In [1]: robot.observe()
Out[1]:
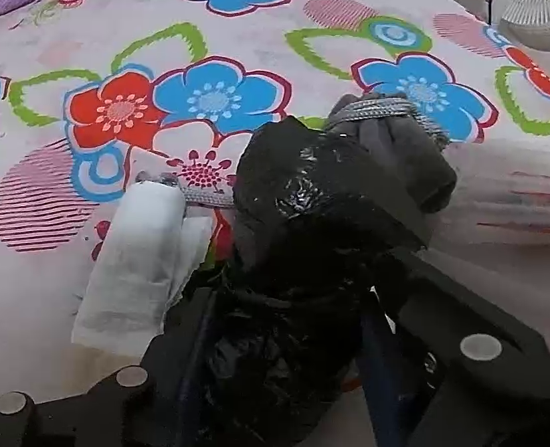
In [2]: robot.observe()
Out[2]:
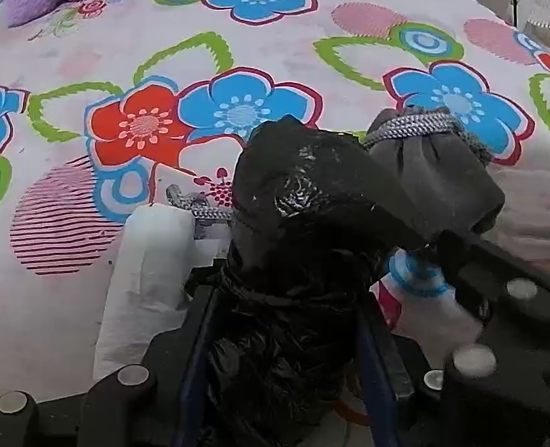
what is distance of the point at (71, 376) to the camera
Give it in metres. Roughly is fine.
Approximately 0.12 m
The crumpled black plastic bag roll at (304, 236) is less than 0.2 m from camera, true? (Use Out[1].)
Yes
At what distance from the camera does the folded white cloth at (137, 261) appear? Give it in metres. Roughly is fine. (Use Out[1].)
Approximately 0.13 m
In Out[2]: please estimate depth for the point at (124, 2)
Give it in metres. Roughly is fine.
Approximately 0.29 m
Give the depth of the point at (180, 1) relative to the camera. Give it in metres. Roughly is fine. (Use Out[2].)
Approximately 0.28 m
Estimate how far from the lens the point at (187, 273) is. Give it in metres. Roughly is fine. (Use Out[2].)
Approximately 0.14 m
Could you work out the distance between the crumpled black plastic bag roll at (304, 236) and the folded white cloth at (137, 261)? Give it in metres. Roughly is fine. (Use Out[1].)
Approximately 0.06 m
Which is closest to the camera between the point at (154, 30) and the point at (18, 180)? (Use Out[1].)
The point at (18, 180)
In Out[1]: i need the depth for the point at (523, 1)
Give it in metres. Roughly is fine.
Approximately 0.50 m
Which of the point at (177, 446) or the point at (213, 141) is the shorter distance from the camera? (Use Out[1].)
The point at (177, 446)
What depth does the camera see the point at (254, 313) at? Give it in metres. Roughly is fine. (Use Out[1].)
Approximately 0.11 m
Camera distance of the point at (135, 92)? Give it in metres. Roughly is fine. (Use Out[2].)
Approximately 0.21 m
